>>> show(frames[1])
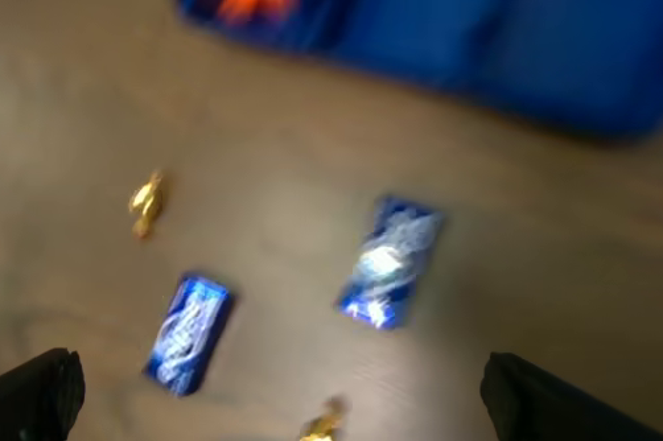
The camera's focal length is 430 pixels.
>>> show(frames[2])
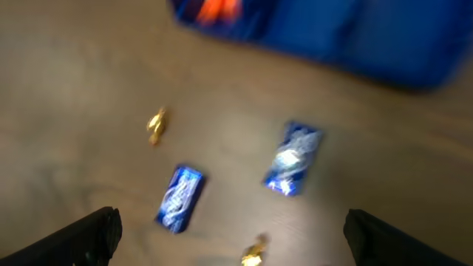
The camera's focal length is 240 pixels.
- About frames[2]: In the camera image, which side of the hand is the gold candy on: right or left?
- left
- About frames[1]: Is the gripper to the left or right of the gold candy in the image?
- right
